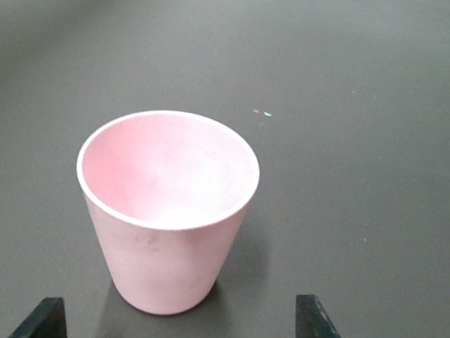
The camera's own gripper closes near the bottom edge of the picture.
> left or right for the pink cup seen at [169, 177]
Easy: left.
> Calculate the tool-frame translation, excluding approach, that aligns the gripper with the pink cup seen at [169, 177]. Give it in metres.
Move 0.011 metres left and 0.056 metres up.
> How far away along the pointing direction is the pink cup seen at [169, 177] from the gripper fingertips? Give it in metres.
Roughly 0.054 metres.
